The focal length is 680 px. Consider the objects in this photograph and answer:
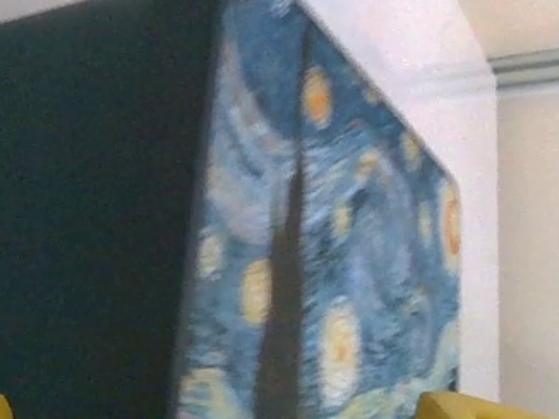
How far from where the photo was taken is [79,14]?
129 mm

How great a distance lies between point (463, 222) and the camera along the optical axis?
0.611 metres

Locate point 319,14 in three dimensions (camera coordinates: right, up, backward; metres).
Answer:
(0.020, 0.099, -0.343)

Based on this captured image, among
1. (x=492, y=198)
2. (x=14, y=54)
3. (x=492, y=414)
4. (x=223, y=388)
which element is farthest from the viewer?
(x=492, y=198)

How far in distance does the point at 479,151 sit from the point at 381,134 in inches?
20.93

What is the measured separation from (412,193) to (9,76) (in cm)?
12.1

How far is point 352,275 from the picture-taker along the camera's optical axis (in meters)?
0.160

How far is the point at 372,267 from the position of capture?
17.2cm

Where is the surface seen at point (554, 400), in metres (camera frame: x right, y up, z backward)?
(0.286, -0.199, -0.750)

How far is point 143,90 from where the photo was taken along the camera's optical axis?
114 mm

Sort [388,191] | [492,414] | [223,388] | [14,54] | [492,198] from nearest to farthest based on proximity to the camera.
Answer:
[492,414]
[223,388]
[14,54]
[388,191]
[492,198]

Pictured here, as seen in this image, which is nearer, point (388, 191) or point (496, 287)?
point (388, 191)

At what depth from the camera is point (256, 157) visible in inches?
4.73

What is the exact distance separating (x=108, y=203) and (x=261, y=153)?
2.9 centimetres

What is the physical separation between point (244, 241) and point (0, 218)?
0.048 meters

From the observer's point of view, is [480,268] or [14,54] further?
[480,268]

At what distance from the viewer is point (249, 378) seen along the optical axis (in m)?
0.116

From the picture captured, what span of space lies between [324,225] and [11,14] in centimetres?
9.5

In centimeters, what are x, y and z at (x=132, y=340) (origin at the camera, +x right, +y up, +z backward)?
(-2.2, -2.0, -10.2)

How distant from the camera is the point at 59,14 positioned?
0.434ft

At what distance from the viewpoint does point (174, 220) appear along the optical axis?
10.4 centimetres

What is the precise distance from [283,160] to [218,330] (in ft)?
0.124
